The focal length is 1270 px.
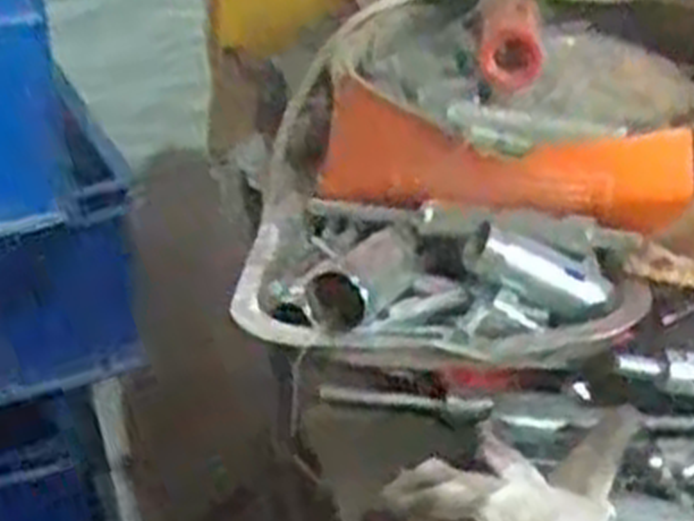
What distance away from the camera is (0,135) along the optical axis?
0.715 m

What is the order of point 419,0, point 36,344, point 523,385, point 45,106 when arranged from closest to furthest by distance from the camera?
point 523,385 < point 419,0 < point 45,106 < point 36,344

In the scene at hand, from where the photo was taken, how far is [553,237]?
0.565 metres

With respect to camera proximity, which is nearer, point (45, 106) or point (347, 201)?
point (347, 201)

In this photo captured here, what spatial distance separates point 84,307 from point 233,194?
0.132 m

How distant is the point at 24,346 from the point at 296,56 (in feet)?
0.841

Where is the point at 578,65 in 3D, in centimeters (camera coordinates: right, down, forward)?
(11.8, -9.8, 64.8)

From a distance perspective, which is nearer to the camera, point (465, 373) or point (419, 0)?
point (465, 373)

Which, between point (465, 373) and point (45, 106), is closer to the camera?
point (465, 373)

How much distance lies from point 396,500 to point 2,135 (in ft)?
1.154

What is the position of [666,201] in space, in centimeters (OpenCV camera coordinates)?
(14.6, -2.7, 57.9)

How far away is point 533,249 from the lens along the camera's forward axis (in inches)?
21.55

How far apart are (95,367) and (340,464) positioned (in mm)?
320

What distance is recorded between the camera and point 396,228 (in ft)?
1.916

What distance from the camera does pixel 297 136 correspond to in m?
0.696

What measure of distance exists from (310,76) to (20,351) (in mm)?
268

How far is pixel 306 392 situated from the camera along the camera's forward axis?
0.562m

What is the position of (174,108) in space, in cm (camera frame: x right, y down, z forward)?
(-14.5, -12.8, 110.3)

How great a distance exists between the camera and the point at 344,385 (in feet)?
1.853

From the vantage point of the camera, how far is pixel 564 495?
18.29 inches

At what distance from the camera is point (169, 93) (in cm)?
108.6

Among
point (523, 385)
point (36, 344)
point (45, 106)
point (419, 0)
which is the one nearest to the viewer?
point (523, 385)

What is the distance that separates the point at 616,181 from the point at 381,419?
15.0cm
